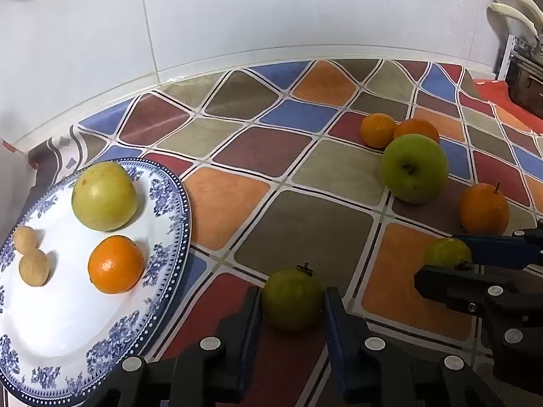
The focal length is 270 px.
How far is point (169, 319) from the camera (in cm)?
12.4
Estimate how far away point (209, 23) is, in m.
0.23
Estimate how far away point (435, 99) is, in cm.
33.2
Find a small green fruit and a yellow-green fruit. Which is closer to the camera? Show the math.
Small green fruit: pixel (292, 300), depth ~ 10.8 cm
Yellow-green fruit: pixel (103, 202), depth ~ 13.8 cm
Comparison: 10.8 < 13.8
Answer: small green fruit
